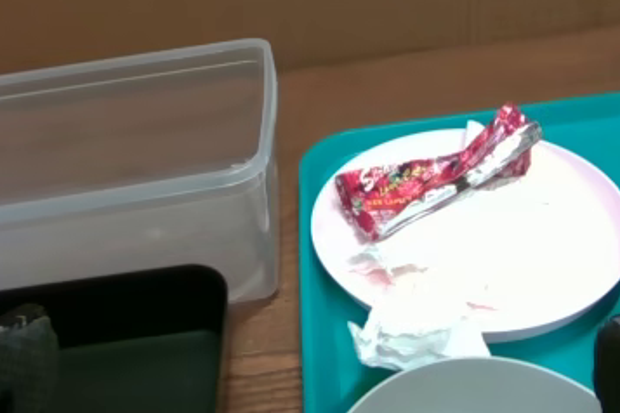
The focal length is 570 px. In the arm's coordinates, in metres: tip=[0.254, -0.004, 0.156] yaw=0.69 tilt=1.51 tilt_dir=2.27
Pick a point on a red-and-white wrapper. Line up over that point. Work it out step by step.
Red-and-white wrapper: at (393, 193)
Where the gripper would land: below the image
Gap right in the image: about 0.026 m
Gap up in the image: about 0.221 m
Image right, in the arm's axes = (cos(yaw), sin(yaw)) = (cos(0.69), sin(0.69)) = (0.771, 0.637)
Image up, in the arm's axes = (-sin(yaw), cos(yaw)) = (-0.637, 0.771)
Move = gap right * image right + gap up * image up = 0.026 * (0.771, 0.637) + 0.221 * (-0.637, 0.771) = (-0.121, 0.187) m
Goal = tip + move = (0.254, -0.004) + (-0.121, 0.187) = (0.133, 0.183) m
Distance to move = sqrt((-0.121)^2 + 0.187^2) = 0.223 m
Lined up to begin with (within 0.02 m)? 0.223 >= 0.02, so no
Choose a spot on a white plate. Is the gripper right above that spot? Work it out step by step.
White plate: at (560, 214)
Where the gripper would land: below the image
Gap right in the image: about 0.128 m
Gap up in the image: about 0.212 m
Image right, in the arm's axes = (cos(yaw), sin(yaw)) = (cos(0.69), sin(0.69)) = (0.771, 0.637)
Image up, in the arm's axes = (-sin(yaw), cos(yaw)) = (-0.637, 0.771)
Move = gap right * image right + gap up * image up = 0.128 * (0.771, 0.637) + 0.212 * (-0.637, 0.771) = (-0.036, 0.245) m
Goal = tip + move = (0.254, -0.004) + (-0.036, 0.245) = (0.218, 0.241) m
Distance to move = sqrt((-0.036)^2 + 0.245^2) = 0.248 m
Lined up (within 0.02 m)? 0.248 >= 0.02, so no
